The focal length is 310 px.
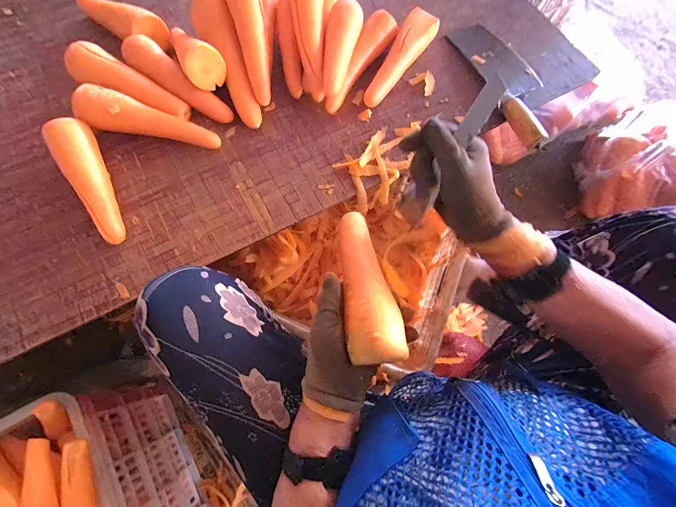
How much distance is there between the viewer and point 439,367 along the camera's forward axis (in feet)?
1.64

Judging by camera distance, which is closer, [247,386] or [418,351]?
[247,386]

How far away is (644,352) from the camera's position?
0.947ft

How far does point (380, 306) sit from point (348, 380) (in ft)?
0.28

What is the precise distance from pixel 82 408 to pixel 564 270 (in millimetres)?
662

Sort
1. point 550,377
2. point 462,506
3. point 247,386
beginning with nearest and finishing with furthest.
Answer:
point 462,506
point 247,386
point 550,377

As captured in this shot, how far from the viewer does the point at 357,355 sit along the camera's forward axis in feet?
1.01

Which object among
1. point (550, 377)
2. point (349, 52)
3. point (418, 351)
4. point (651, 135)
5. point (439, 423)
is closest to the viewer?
point (439, 423)

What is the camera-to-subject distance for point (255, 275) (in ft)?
1.89

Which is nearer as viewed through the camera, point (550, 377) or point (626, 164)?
point (550, 377)

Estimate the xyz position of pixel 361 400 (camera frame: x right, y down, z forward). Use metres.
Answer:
(0.025, 0.155, 0.323)

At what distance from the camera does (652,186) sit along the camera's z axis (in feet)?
2.22

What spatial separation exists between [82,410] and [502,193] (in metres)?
1.04

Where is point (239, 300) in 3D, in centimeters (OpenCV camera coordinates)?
(-11.5, 5.5, 35.9)

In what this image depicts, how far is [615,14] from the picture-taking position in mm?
1017

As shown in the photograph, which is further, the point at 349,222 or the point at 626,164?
the point at 626,164

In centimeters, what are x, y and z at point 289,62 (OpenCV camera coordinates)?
(-7.8, -30.6, 49.2)

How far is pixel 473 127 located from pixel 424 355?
0.35 meters

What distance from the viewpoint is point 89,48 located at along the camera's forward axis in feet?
1.48

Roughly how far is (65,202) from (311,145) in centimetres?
36.8

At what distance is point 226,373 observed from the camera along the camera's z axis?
1.044 ft

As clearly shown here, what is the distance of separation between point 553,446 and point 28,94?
0.83m

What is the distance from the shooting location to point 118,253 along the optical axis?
42.3 cm
